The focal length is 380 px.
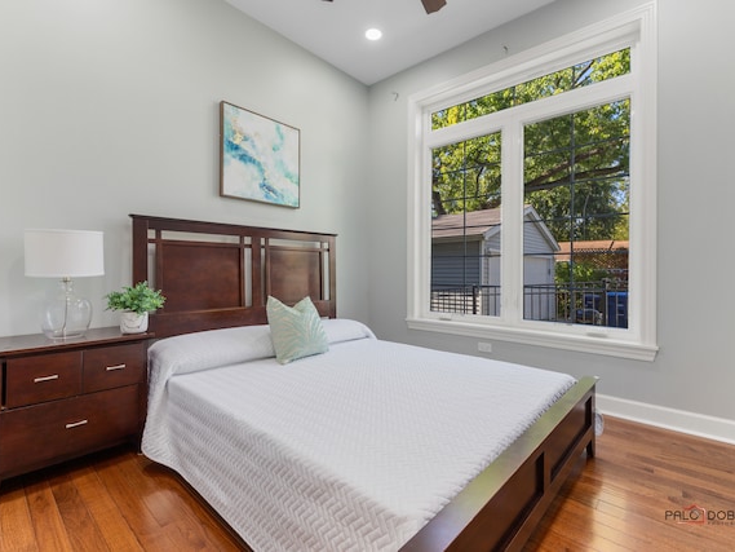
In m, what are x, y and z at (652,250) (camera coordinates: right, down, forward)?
(1.93, -0.17, 2.49)

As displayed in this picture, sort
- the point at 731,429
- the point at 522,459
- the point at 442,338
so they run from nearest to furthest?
the point at 522,459 → the point at 731,429 → the point at 442,338

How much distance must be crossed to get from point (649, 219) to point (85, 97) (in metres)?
3.71

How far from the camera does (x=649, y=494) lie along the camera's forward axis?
5.68 feet

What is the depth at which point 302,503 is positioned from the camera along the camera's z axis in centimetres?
115

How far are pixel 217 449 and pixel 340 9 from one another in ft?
10.5

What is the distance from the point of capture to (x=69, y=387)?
6.30 ft

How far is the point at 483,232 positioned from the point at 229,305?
2285 millimetres

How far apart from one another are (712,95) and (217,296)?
11.7ft

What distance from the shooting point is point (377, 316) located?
4170 millimetres

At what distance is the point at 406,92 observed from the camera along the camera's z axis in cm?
388

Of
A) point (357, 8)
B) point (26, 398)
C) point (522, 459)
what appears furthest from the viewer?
point (357, 8)

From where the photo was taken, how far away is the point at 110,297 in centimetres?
222

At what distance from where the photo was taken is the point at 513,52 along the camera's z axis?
3.12 meters

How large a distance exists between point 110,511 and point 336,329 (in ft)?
5.36

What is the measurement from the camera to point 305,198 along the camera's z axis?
357cm

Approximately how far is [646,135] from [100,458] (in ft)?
13.0

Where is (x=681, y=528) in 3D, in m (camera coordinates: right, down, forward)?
(1.28, 1.03, 1.50)

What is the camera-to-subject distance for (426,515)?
3.03 feet

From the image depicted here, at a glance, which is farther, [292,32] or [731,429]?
[292,32]

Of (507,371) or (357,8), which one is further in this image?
(357,8)

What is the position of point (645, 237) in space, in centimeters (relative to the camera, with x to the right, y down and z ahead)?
(190, -27, 253)

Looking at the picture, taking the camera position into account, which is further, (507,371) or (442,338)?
(442,338)
